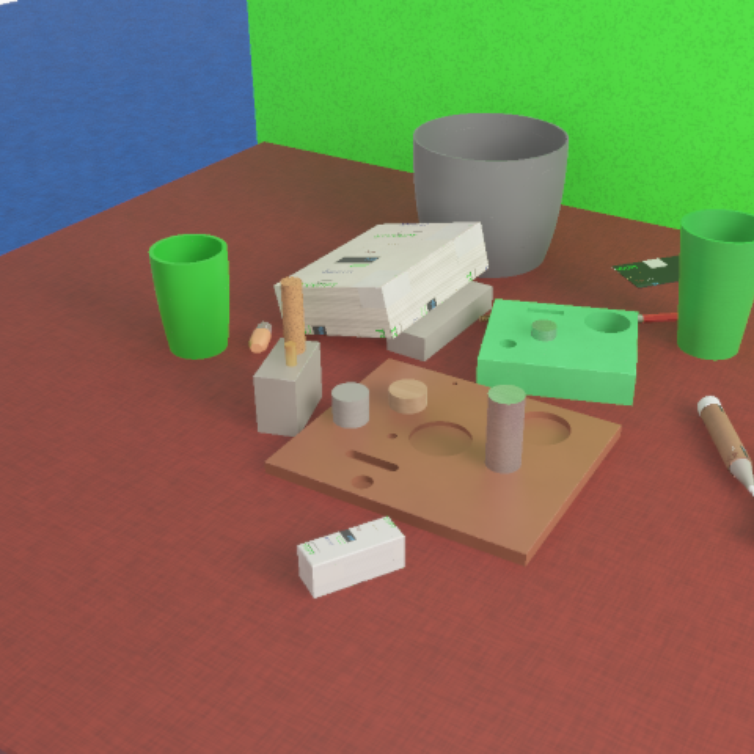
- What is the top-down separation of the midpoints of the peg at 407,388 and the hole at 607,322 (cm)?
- Around 20.2 centimetres.
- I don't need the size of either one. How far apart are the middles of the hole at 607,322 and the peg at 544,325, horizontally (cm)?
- Around 6.3 centimetres.
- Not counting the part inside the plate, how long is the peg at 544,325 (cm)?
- Around 1.0 centimetres.
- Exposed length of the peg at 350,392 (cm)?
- Around 2.4 centimetres.
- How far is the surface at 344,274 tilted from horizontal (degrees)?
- Around 14 deg.
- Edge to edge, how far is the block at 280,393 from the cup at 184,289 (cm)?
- Around 8.4 centimetres.
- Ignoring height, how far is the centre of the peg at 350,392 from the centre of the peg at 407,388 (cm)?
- Around 4.9 centimetres.
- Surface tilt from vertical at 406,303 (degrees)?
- Around 14 deg.
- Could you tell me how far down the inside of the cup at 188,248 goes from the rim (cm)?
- Around 8.4 centimetres.
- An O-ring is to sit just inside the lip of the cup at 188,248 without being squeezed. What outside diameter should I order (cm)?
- Around 5.8 centimetres.
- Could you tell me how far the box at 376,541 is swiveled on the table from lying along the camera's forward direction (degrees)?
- Around 64 deg.
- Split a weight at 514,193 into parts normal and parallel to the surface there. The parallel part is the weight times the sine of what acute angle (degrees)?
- Around 88 deg.
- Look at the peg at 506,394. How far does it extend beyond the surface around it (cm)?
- Around 5.9 centimetres.
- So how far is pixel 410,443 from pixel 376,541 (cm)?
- Around 14.2 centimetres.
